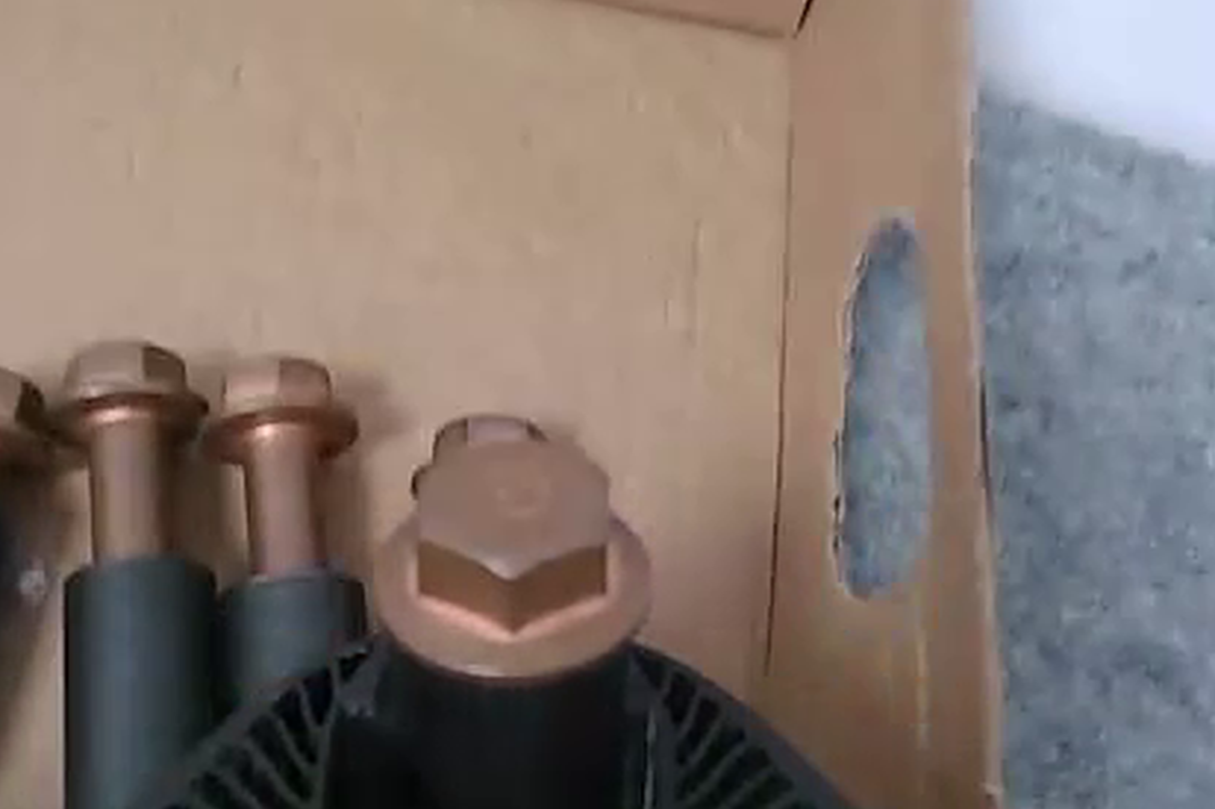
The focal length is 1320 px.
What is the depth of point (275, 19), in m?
0.222
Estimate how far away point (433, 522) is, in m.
0.106
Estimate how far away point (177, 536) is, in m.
0.173
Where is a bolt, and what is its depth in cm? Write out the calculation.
Location: (283, 425)
Opposite edges: (250, 547), (301, 360)
Span in pixels = √((301 - 250)² + (547 - 360)²) = 194 px
Actual span ≈ 2.6 cm
Distance = focal length × actual span / span in pixels = 1320 × 2.6 / 194 = 17.7 cm
